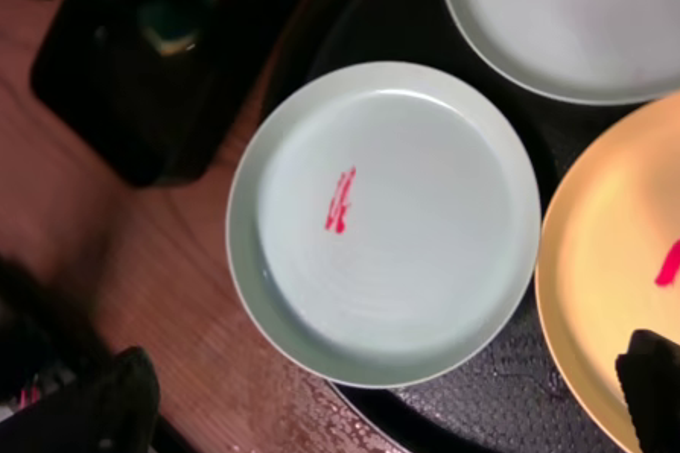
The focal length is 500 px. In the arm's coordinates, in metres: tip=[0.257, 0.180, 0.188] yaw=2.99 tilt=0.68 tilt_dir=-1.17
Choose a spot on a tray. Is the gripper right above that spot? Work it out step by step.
Tray: pixel (496, 420)
Where the gripper would land: (510, 310)
Error right in the picture ≈ -0.012 m
Error up in the picture ≈ -0.062 m
Picture right, in the arm's axes = (cos(yaw), sin(yaw)) = (cos(2.99), sin(2.99)) = (-0.989, 0.151)
Picture up, in the arm's axes = (-sin(yaw), cos(yaw)) = (-0.151, -0.989)
Move = error right × picture right + error up × picture up = -0.012 × (-0.989, 0.151) + (-0.062) × (-0.151, -0.989) = (0.021, 0.060) m
Target = tip + move = (0.257, 0.180) + (0.021, 0.060) = (0.278, 0.240) m
Length of the move = √(0.021² + 0.060²) = 0.064 m
Lined up (within 0.02 m)? 0.064 ≥ 0.02, so no
